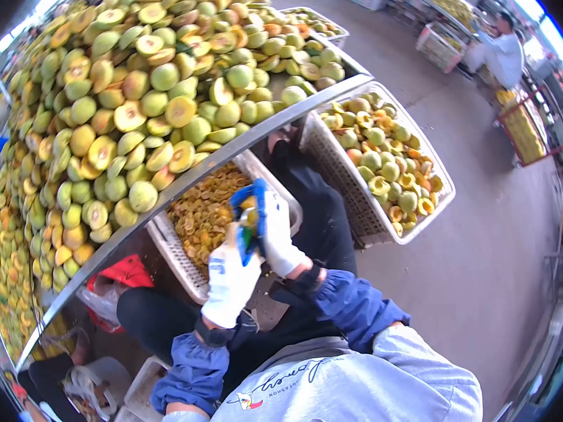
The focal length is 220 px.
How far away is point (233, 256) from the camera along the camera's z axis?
298mm

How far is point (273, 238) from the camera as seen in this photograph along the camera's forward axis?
32.0 centimetres

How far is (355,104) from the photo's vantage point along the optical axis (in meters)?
0.672

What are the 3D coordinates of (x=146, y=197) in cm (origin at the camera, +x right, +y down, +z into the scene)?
(-23.7, -2.4, 32.7)

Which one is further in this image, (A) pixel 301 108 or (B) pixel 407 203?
(B) pixel 407 203

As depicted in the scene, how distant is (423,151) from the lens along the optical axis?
658 millimetres

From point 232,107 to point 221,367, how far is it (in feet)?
1.569

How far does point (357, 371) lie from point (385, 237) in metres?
0.487

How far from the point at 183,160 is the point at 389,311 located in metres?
0.430

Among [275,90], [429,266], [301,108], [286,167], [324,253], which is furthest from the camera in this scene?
[429,266]

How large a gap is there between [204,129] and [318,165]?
48.0 centimetres

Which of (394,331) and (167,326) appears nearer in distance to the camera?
(394,331)

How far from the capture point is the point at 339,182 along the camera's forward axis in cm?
72.0

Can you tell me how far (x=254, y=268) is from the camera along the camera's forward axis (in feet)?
1.030

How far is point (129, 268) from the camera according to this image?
0.609 meters

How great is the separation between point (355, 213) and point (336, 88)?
1.393 feet

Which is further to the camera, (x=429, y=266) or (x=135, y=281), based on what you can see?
(x=429, y=266)

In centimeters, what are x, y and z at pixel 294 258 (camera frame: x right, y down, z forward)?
(2.0, 7.3, 32.8)

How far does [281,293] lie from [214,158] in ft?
0.894

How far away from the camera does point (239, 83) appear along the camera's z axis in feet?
1.288

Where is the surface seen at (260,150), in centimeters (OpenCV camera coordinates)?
(-8.8, -25.1, 87.4)

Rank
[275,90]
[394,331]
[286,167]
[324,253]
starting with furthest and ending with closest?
[286,167], [275,90], [324,253], [394,331]

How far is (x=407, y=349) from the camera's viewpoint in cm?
21.0
